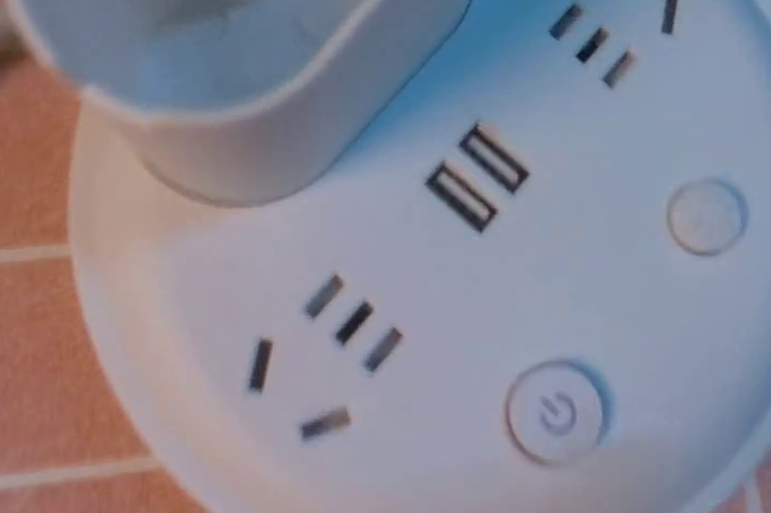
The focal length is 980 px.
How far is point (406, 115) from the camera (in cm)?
16.0
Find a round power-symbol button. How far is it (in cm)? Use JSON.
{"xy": [555, 416], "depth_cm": 15.3}
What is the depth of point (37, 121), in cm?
18.0
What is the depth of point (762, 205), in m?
0.17
